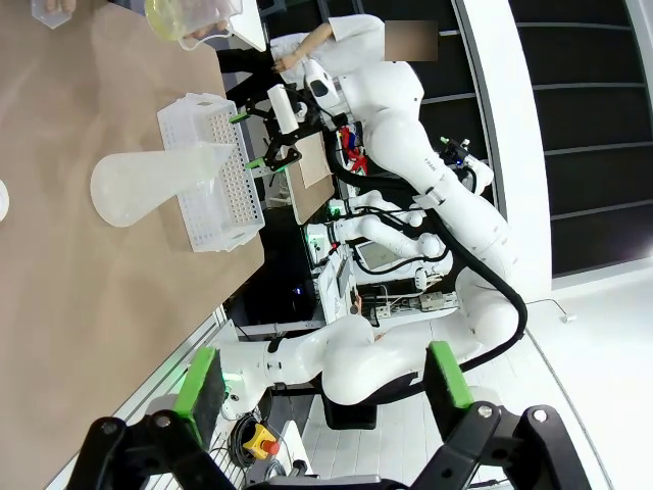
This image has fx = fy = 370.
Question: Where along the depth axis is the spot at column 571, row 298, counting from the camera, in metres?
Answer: 3.981 m

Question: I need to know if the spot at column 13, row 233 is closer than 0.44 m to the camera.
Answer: yep

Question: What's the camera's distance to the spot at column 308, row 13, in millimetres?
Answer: 4326 mm

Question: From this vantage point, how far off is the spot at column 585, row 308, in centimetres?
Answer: 366.8 cm

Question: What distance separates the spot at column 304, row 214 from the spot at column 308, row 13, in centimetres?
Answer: 388.6 cm

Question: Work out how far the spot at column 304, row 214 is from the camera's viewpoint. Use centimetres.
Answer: 191.9 cm

